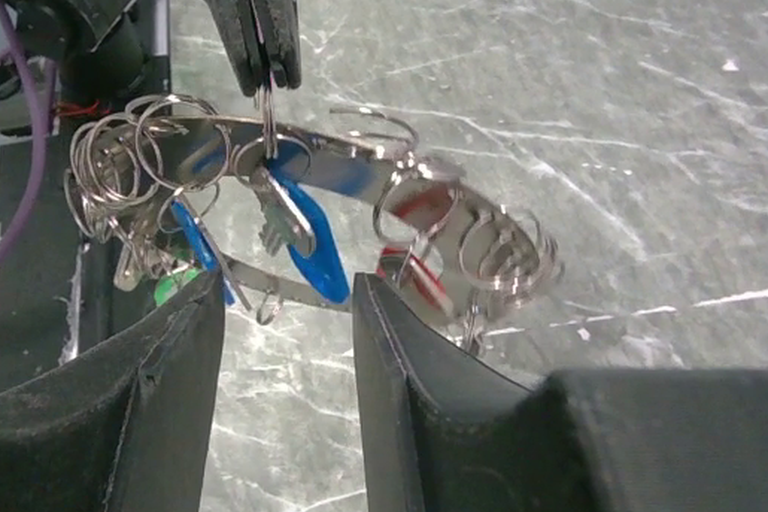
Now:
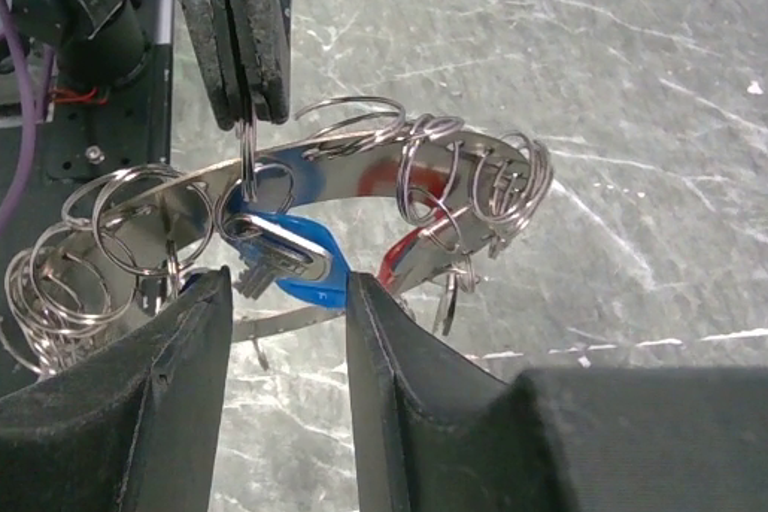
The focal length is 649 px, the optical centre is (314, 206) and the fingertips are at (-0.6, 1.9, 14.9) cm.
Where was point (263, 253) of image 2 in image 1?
[277, 216]
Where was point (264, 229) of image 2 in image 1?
[277, 191]
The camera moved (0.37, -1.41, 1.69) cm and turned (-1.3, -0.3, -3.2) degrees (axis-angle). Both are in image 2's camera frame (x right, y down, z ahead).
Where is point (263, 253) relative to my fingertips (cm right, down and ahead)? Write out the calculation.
In image 1: (277, 216)
Lens distortion: small
Corrected for the turn = (277, 216) rotated by (1.3, 0.3, 3.2) degrees = (280, 199)
Shift in y = 199 - 253 = -54 px
Pixels from centre = 199 - 206 = -7 px
Depth = (focal length · move down - pixels from centre · move ahead) / shift = (649 · (-1.41) - (-7) · 1.69) / (-54) = (-915.09 - (-11.83)) / (-54) = -903.26 / (-54) = 16.7 cm
Right of the camera = (x - centre x) · depth / focal length = (263 - 314) · 16.7 / 649 = -1.3 cm
Down from the camera = (y - centre y) · depth / focal length = (253 - 206) · 16.7 / 649 = 1.2 cm
From the fingertips = (right, down, depth) - fingertips = (-1.3, 1.2, 16.7) - (-0.6, 1.9, 14.9) = (-0.7, -0.7, 1.8) cm
Between the fingers? no
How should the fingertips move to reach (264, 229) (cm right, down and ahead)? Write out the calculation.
In image 1: (277, 191)
Lens distortion: small
Corrected for the turn = (277, 191) rotated by (1.3, 0.3, 3.2) degrees = (282, 174)
Shift in y = 174 - 229 = -55 px
Pixels from centre = 174 - 206 = -32 px
Depth = (focal length · move down - pixels from centre · move ahead) / shift = (649 · (-1.41) - (-32) · 1.69) / (-55) = (-915.09 - (-54.08)) / (-55) = -861.01 / (-55) = 15.7 cm
Right of the camera = (x - centre x) · depth / focal length = (264 - 314) · 15.7 / 649 = -1.2 cm
Down from the camera = (y - centre y) · depth / focal length = (229 - 206) · 15.7 / 649 = 0.6 cm
From the fingertips = (right, down, depth) - fingertips = (-1.2, 0.6, 15.7) - (-0.6, 1.9, 14.9) = (-0.6, -1.3, 0.8) cm
Between the fingers? no
